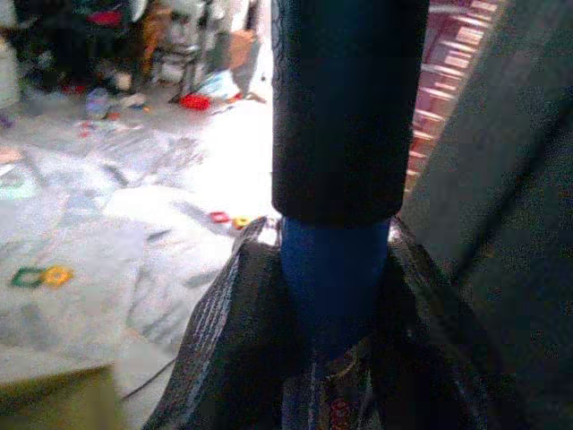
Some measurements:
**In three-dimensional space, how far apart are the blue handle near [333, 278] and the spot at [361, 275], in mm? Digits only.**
5

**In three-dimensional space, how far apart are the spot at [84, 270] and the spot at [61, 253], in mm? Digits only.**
97

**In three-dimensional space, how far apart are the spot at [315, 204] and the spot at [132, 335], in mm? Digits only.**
964

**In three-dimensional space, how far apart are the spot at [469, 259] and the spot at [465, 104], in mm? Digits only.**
155

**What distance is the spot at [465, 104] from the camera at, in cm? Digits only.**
30.8

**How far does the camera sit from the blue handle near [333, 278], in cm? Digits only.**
6.2

